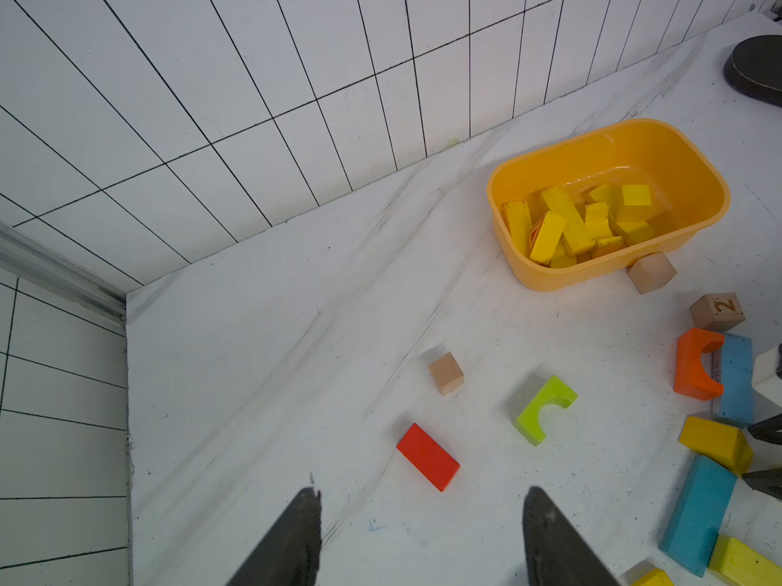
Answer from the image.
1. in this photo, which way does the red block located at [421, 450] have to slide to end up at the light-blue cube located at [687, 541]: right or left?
right
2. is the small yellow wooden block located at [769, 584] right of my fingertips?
yes
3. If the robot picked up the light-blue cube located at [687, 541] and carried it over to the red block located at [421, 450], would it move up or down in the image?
up
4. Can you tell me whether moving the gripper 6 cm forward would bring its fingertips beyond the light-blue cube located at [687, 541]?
no
